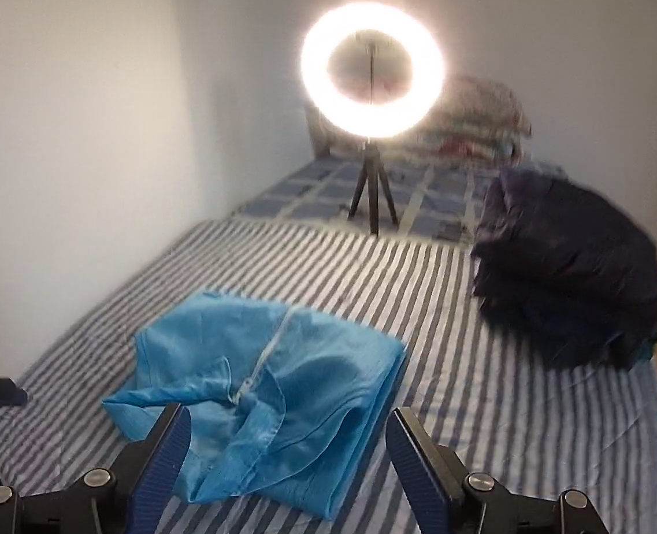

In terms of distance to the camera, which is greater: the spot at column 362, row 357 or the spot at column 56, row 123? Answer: The spot at column 56, row 123.
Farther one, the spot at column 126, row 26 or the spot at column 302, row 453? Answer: The spot at column 126, row 26.
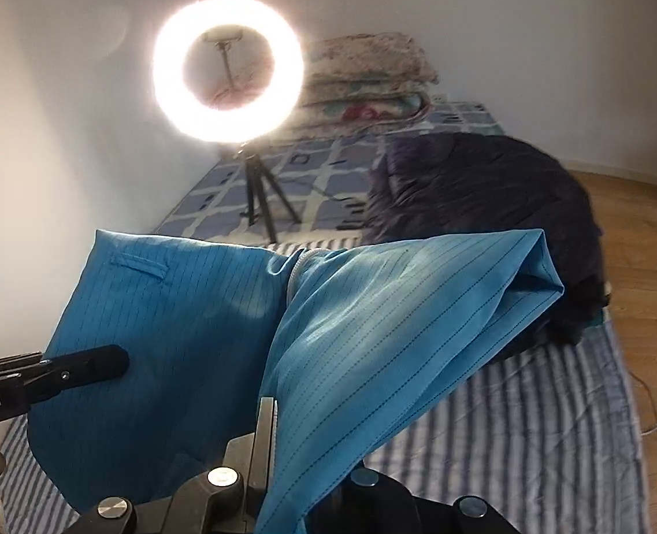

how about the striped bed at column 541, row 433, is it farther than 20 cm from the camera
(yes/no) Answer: Yes.
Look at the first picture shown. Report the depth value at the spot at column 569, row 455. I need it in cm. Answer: 27.3 cm.
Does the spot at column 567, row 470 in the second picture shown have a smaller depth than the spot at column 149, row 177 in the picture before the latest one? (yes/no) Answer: Yes.
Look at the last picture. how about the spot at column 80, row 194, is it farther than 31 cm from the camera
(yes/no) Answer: Yes.
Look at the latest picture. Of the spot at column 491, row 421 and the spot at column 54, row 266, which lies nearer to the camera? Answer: The spot at column 491, row 421.
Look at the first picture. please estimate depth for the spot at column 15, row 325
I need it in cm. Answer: 43.6 cm.
